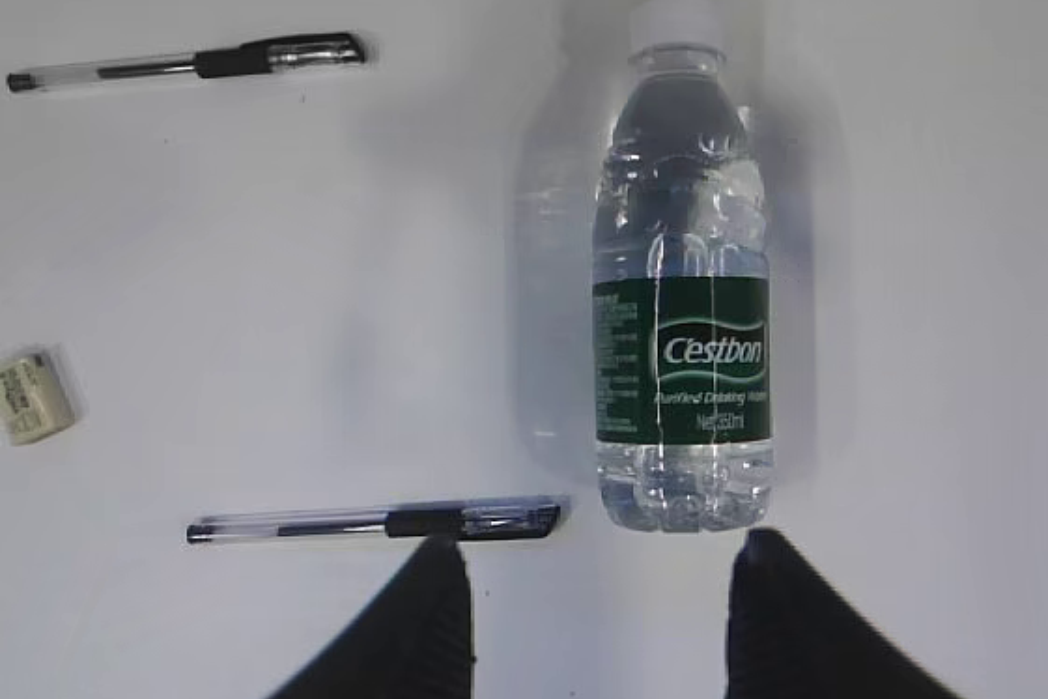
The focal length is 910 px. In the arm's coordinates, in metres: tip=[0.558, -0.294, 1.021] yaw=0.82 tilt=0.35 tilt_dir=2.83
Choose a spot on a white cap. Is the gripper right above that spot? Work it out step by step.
White cap: at (669, 19)
Where the gripper would land: (665, 388)
Error right in the picture ~ -0.002 m
Error up in the picture ~ 0.119 m
Picture right, in the arm's axes = (cos(yaw), sin(yaw)) = (cos(0.82), sin(0.82)) = (0.682, 0.731)
Picture up, in the arm's axes = (-sin(yaw), cos(yaw)) = (-0.731, 0.682)
Move = error right * picture right + error up * picture up = -0.002 * (0.682, 0.731) + 0.119 * (-0.731, 0.682) = (-0.088, 0.080) m
New position = tip + move = (0.558, -0.294) + (-0.088, 0.080) = (0.470, -0.214) m
Distance to move = sqrt((-0.088)**2 + 0.080**2) = 0.119 m
Lined up (within 0.02 m)? 0.119 >= 0.02, so no
